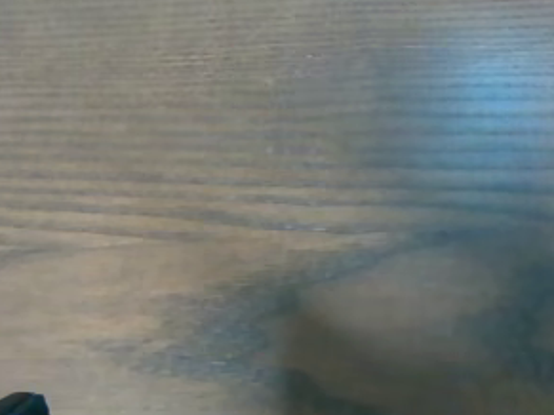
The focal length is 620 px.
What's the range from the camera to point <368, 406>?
Around 186 millimetres.

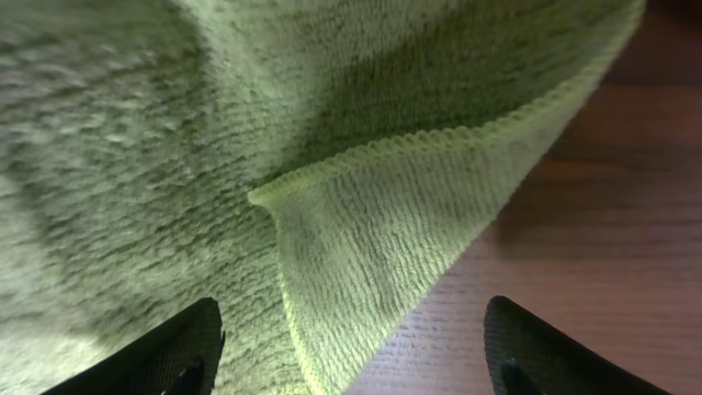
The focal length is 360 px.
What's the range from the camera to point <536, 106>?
Around 85 millimetres.

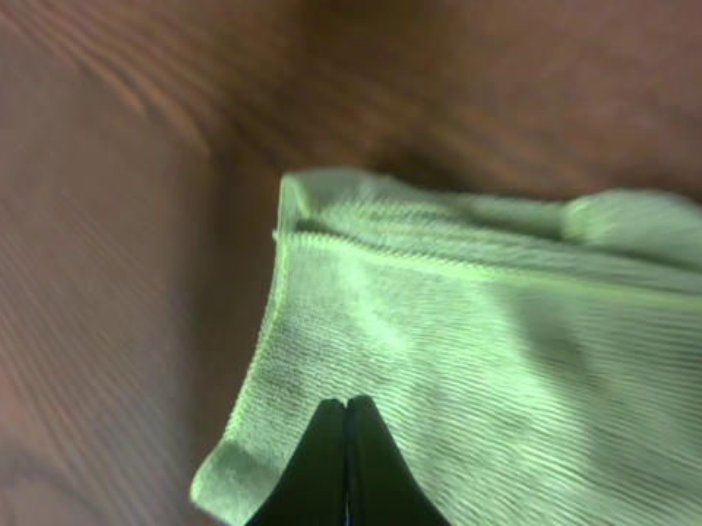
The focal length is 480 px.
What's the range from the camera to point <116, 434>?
Around 237 millimetres.

